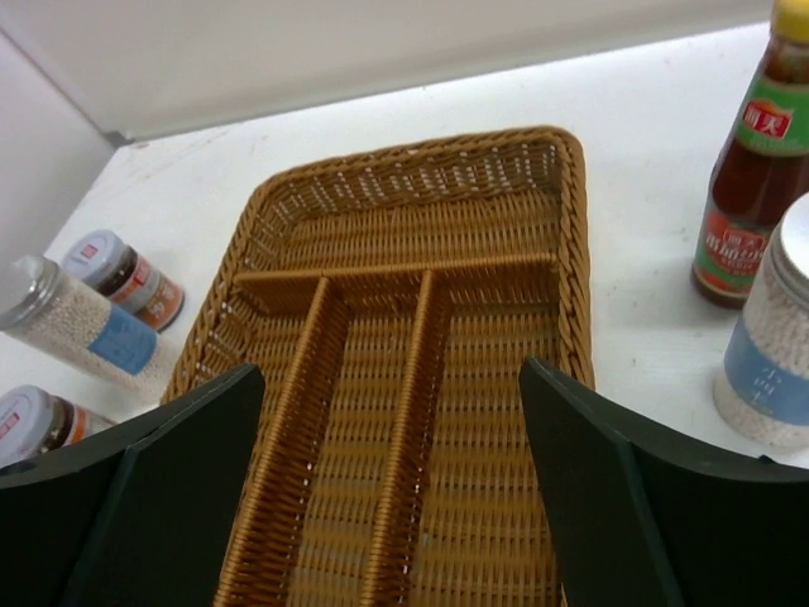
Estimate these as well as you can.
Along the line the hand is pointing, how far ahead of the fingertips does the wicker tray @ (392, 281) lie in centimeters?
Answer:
roughly 16.7 centimetres
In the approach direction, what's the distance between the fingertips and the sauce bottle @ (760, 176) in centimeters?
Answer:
roughly 11.6 centimetres
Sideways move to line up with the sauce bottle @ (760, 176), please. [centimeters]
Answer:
right: 17.4 centimetres
